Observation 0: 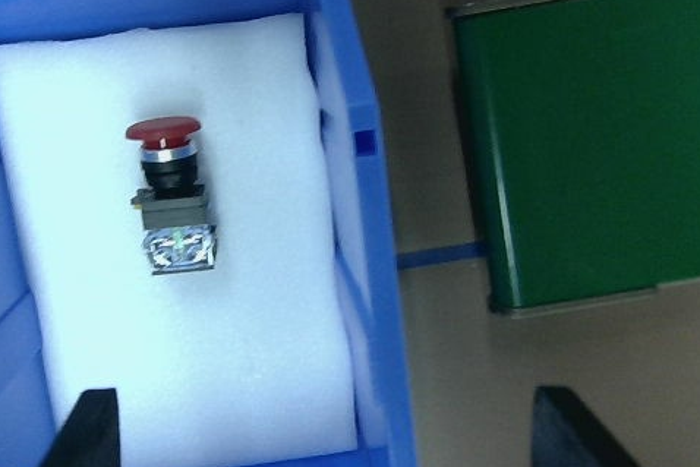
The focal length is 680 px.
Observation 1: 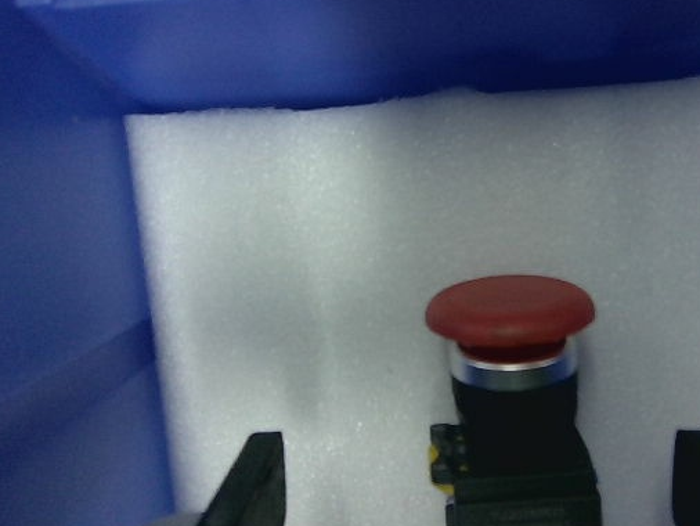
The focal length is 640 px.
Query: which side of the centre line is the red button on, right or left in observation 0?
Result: left
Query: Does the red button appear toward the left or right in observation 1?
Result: right
